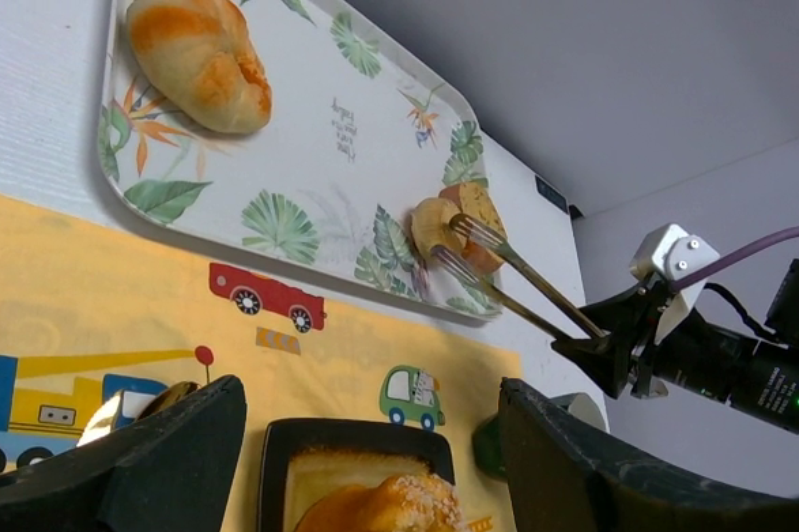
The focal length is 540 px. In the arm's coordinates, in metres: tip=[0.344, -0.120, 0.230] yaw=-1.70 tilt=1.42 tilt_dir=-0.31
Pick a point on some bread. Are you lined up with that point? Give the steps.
Bread: at (198, 57)
Spot straight below the gripper: (82, 478)
Gap right in the picture ≈ -0.014 m (measured in the arm's xy plane; from this camera angle, the point appears right of the landing spot)
Gap up in the picture ≈ 0.259 m
Picture right, in the arm's axes = (cos(yaw), sin(yaw)) = (cos(-1.70), sin(-1.70)) = (-0.129, -0.992)
Picture up, in the arm's axes = (-sin(yaw), cos(yaw)) = (0.992, -0.129)
Move = gap right * picture right + gap up * picture up = -0.014 * (-0.129, -0.992) + 0.259 * (0.992, -0.129) = (0.259, -0.020) m
Goal = tip + move = (0.344, -0.120) + (0.259, -0.020) = (0.603, -0.140) m
Distance to move = sqrt(0.259^2 + (-0.020)^2) = 0.260 m
Lined up (within 0.02 m)? 0.260 >= 0.02, so no
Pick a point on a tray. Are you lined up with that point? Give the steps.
Tray: at (366, 134)
Spot straight below the gripper: (82, 478)
Gap right in the picture ≈ 0.172 m
Gap up in the picture ≈ 0.354 m
Picture right, in the arm's axes = (cos(yaw), sin(yaw)) = (cos(-1.70), sin(-1.70)) = (-0.129, -0.992)
Picture up, in the arm's axes = (-sin(yaw), cos(yaw)) = (0.992, -0.129)
Move = gap right * picture right + gap up * picture up = 0.172 * (-0.129, -0.992) + 0.354 * (0.992, -0.129) = (0.329, -0.216) m
Goal = tip + move = (0.344, -0.120) + (0.329, -0.216) = (0.673, -0.336) m
Distance to move = sqrt(0.329^2 + (-0.216)^2) = 0.394 m
Lined up (within 0.02 m)? 0.394 >= 0.02, so no
